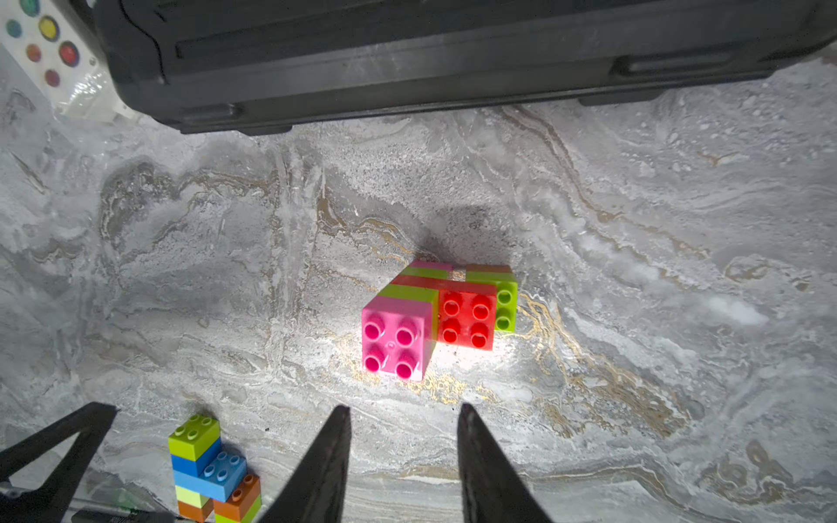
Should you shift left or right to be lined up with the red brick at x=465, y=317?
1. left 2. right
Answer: 2
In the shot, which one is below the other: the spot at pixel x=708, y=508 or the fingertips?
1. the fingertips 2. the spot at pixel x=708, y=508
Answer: 2
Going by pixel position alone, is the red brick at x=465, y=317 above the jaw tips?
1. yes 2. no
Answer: 1
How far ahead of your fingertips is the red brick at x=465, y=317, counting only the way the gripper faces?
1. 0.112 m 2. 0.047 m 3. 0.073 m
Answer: 3
